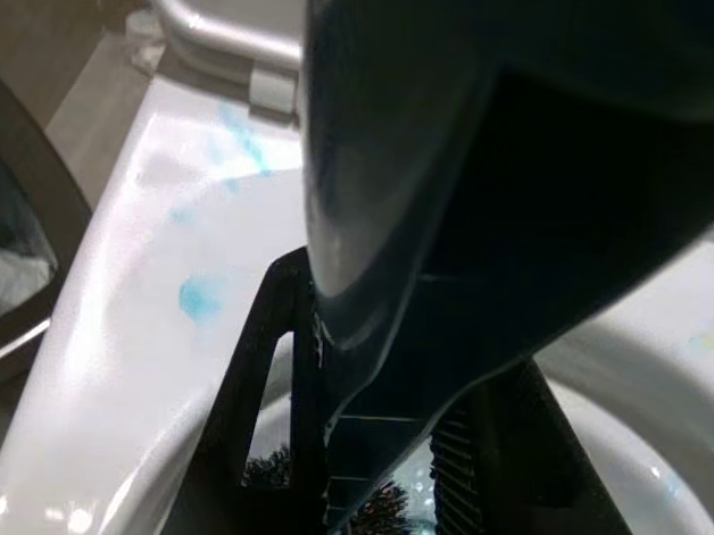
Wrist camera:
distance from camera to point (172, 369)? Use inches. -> 11 inches
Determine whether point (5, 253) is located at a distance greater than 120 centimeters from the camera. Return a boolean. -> false
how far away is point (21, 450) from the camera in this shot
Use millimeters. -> 250 millimeters
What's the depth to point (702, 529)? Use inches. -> 13 inches
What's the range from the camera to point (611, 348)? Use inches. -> 12 inches
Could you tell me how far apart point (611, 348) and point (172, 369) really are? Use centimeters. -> 18 centimeters
